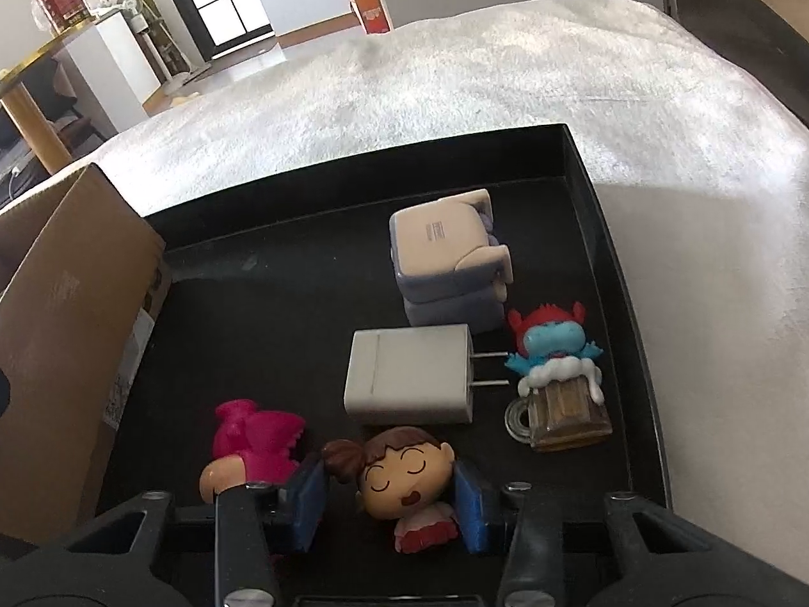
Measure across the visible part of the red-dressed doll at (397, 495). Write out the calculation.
Real span ≈ 3.7 cm
Endpoints: (383, 432), (410, 552)
Span in the image = sqrt((410 - 383)^2 + (552 - 432)^2) = 123 px
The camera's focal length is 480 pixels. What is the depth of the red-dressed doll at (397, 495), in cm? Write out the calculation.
Depth = focal length * real span / span in the image = 480 * 3.7 / 123 = 14.4 cm
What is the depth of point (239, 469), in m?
0.158
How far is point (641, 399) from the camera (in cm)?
14.0
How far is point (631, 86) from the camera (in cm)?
29.6
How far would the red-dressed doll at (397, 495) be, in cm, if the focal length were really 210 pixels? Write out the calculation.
Depth = focal length * real span / span in the image = 210 * 3.7 / 123 = 6.3 cm
